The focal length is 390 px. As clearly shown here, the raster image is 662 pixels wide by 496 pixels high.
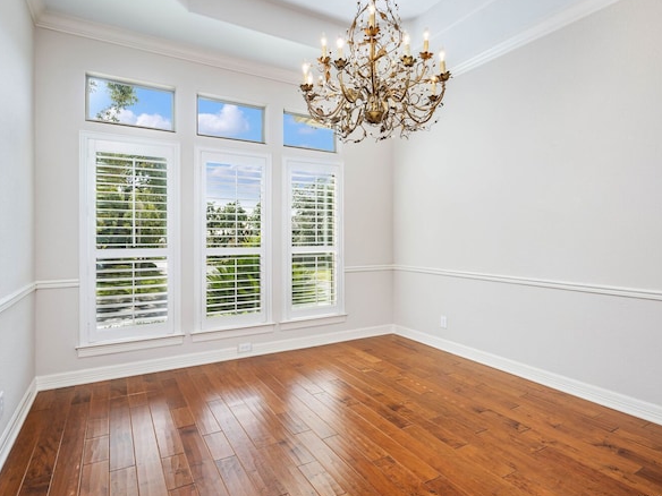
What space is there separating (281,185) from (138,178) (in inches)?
57.4

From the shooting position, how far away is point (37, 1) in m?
3.03

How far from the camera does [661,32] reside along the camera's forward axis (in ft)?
8.77

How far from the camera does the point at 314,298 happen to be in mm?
4706

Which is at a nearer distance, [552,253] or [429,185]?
[552,253]

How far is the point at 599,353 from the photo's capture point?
3.07m

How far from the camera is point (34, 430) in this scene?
265 centimetres

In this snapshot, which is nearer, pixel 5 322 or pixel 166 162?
pixel 5 322

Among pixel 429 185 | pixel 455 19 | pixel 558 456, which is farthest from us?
pixel 429 185

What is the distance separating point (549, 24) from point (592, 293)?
7.51 ft

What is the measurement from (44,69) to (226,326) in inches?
112

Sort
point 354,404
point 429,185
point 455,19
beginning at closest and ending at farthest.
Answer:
point 354,404 < point 455,19 < point 429,185

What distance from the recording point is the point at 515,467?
2238 mm

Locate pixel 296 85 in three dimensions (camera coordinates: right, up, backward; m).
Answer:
(-0.41, 1.91, -4.53)

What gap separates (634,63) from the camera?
2814 millimetres

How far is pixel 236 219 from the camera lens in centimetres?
415

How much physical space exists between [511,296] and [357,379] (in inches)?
65.5

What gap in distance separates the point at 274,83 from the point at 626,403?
4.36 meters

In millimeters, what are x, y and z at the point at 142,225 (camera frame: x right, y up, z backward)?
(-1771, 210, -3649)

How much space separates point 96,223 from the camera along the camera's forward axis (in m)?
3.49

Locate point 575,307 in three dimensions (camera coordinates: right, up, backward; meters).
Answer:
(2.01, -0.49, -3.24)

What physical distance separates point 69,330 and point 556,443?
3.86m

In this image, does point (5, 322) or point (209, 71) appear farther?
point (209, 71)
